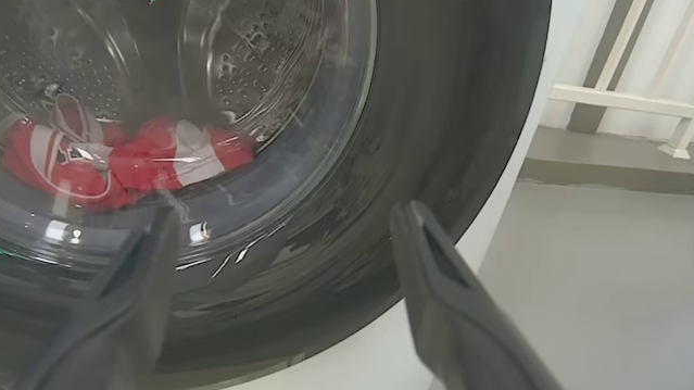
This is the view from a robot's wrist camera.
Prompt: So how far is the clothes at (120,153) from the drum at (41,28)?
Response: I get 114mm.

Prompt: How far is pixel (547,286) to pixel (228,17)?
Response: Straight line: 940mm.

Prompt: What depth does the camera see the clothes at (120,153) at?
Response: Maybe 423mm.

